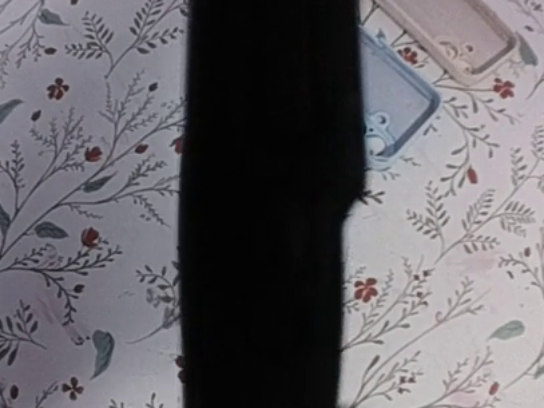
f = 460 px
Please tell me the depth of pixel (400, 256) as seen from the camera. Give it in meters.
Estimated at 0.255 meters.

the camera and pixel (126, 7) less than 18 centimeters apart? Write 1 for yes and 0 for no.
0

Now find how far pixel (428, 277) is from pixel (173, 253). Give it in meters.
Best guess: 0.146 meters.

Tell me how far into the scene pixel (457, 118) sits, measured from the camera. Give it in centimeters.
Pixel (457, 118) sits about 28.5 centimeters away.

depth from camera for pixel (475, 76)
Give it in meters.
Maybe 0.290 meters.

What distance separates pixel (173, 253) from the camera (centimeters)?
Around 25.0 centimeters.

